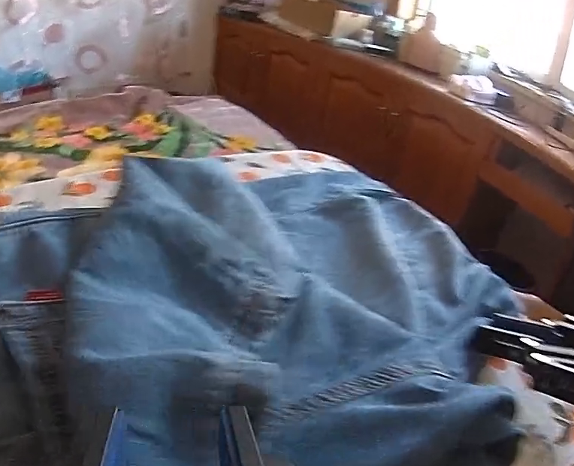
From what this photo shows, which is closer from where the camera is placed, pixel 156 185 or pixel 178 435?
pixel 178 435

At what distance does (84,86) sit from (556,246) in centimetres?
194.8

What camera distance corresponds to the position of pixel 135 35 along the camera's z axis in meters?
1.874

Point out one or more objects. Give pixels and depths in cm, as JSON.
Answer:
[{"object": "jeans", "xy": [200, 286], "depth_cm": 24.8}]

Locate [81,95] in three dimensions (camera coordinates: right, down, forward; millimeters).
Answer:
(-866, -641, 1851)

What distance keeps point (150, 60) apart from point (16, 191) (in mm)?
1823

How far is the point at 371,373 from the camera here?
0.749ft

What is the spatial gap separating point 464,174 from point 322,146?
1.991 ft

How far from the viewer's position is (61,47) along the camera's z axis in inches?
67.20

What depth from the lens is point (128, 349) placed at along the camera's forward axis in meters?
0.172

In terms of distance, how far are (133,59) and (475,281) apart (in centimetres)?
193.6

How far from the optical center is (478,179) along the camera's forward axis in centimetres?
133.5

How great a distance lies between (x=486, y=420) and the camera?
0.634 ft

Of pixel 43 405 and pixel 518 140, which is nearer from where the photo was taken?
pixel 43 405

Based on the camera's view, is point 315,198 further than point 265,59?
No

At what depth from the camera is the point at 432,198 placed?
1467mm

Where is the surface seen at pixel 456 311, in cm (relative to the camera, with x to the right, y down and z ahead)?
(13.2, 5.4, 33.8)

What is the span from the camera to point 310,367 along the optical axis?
226 millimetres
